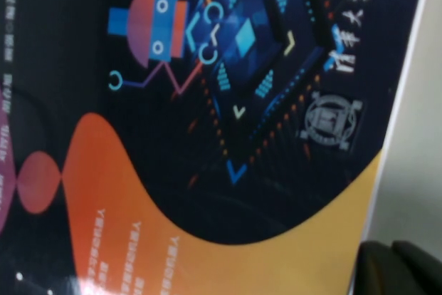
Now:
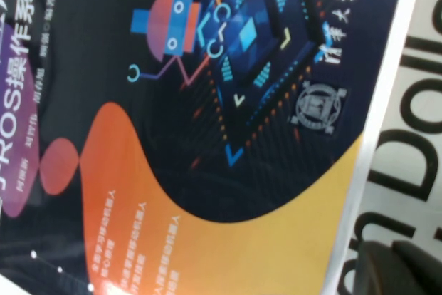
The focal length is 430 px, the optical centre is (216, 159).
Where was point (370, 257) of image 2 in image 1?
on the gripper
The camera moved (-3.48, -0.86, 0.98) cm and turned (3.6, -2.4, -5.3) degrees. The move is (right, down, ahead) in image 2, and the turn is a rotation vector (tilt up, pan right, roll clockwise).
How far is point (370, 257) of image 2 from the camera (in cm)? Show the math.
In image 1: it moves with the camera, so can't triangulate
Depth by eye ≈ 10.6 cm
